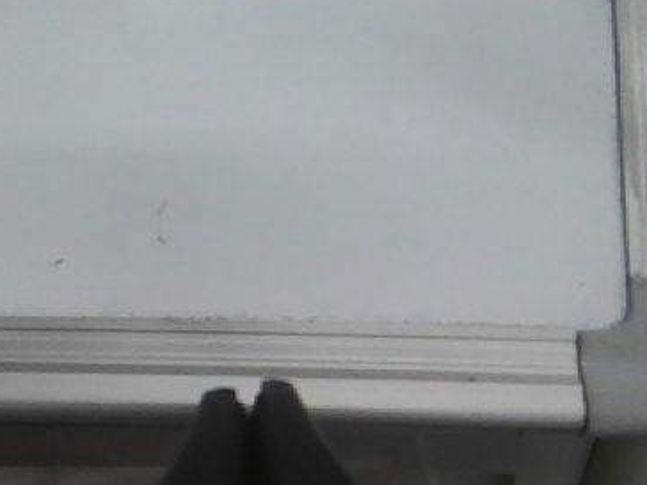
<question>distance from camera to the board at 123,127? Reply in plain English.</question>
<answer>From the viewpoint of this photo, the board at 123,127 is 0.187 m away.</answer>
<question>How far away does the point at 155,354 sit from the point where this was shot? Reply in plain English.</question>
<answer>The depth of the point at 155,354 is 0.177 m.</answer>
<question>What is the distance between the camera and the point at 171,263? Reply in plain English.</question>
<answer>The point at 171,263 is at a depth of 0.182 m.</answer>
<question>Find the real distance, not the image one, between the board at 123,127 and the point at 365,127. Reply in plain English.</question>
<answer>From the board at 123,127 to the point at 365,127 it is 0.053 m.</answer>
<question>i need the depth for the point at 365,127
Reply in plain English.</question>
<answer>Seen from the camera, the point at 365,127 lies at a depth of 0.189 m.</answer>
